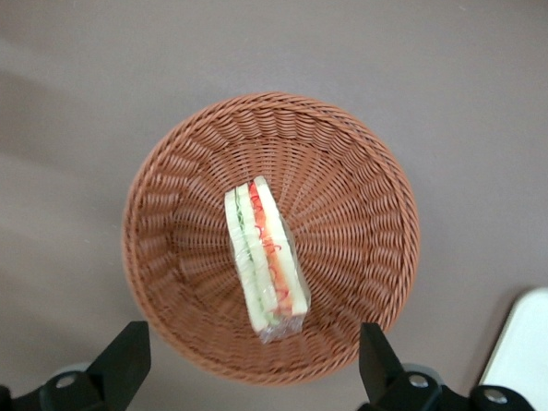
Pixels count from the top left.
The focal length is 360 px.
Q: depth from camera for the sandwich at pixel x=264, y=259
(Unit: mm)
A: 303mm.
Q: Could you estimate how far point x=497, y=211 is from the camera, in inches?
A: 15.7in.
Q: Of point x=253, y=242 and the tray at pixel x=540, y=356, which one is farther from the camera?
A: The tray at pixel x=540, y=356.
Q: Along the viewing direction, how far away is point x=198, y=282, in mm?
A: 398mm.
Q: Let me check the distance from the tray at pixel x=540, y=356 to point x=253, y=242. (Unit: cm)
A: 37.7cm.
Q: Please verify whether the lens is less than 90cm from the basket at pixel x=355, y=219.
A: Yes.
